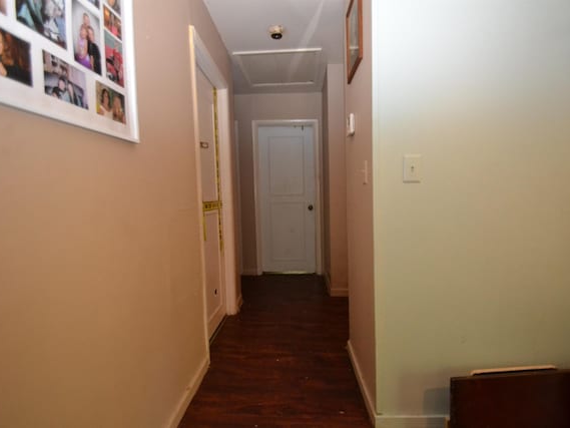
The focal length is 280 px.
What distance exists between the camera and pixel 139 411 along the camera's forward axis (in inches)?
42.4

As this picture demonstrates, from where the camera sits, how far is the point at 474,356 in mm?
1261

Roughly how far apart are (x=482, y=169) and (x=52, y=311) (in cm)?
158

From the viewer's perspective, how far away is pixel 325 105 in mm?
3249

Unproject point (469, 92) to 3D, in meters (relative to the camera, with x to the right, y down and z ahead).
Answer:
(0.79, -0.52, 1.18)

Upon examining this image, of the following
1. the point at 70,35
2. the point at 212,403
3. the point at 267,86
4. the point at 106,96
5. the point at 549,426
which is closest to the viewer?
the point at 70,35

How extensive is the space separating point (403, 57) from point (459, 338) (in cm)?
127

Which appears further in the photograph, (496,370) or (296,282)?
(296,282)

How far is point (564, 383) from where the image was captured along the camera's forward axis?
1.10 metres

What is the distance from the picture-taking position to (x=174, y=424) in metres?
1.35

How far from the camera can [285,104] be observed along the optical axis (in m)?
3.65

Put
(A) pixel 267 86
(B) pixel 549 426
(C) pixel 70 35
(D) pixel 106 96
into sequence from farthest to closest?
(A) pixel 267 86
(B) pixel 549 426
(D) pixel 106 96
(C) pixel 70 35

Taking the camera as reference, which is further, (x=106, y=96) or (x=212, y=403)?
(x=212, y=403)

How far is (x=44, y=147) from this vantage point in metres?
0.71

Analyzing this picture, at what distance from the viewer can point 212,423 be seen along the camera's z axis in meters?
1.40

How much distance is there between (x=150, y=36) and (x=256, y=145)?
8.37 ft

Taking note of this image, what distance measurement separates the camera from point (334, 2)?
191cm

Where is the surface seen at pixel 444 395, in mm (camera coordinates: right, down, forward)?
(736, 837, 1274)

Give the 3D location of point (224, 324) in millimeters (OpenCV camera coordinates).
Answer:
(-520, 958, 2441)

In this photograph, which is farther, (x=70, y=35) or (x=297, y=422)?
(x=297, y=422)

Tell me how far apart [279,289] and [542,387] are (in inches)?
97.2

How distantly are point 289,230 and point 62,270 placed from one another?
3263 mm

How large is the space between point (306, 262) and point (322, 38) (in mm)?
2689
